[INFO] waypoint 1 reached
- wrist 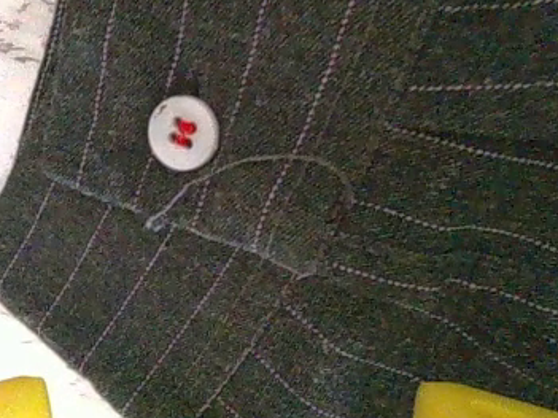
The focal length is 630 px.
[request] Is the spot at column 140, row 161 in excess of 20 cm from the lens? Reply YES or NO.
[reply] NO
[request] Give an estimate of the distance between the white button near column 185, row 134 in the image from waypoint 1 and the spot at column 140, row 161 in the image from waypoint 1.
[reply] 1.0 cm
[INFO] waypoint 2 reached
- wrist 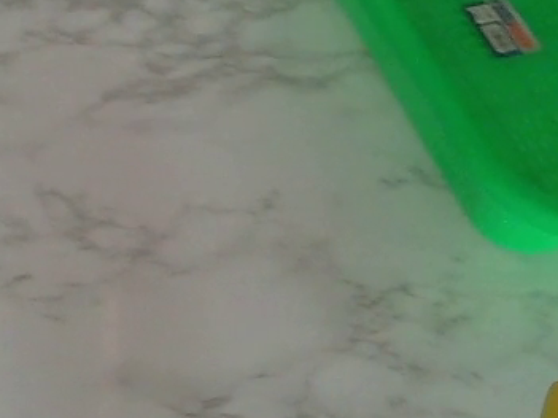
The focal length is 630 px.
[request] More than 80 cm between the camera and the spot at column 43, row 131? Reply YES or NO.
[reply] NO
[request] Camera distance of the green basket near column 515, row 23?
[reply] 44.5 cm
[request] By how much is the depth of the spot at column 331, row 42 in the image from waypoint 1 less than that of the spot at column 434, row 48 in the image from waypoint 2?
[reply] 34.7 cm
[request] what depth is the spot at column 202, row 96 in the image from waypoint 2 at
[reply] 41.3 cm
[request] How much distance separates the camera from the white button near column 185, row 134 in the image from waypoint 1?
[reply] 9.7 cm
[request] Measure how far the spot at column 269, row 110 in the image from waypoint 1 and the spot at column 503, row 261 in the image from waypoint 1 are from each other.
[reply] 3.9 cm
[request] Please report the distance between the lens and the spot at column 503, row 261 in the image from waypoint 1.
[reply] 9.0 cm
